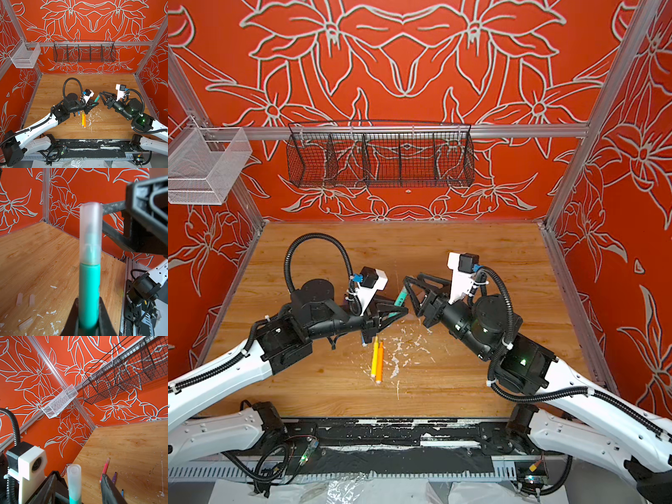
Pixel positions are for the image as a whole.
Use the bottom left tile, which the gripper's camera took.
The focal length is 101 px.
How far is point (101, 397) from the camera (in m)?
0.719
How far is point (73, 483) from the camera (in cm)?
10.9
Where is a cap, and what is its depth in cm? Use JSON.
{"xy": [74, 479], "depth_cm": 10.7}
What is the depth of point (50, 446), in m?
0.756
